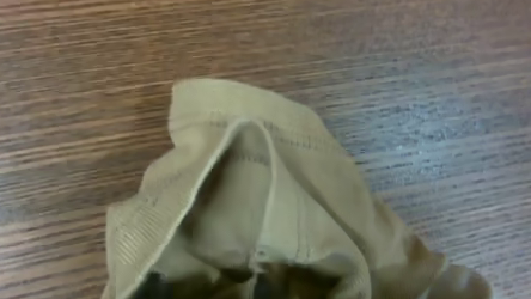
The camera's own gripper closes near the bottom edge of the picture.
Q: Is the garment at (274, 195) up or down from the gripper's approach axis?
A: up
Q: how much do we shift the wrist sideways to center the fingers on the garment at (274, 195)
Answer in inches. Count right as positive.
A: +0.6
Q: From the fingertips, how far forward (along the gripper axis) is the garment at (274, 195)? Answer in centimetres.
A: 1.0
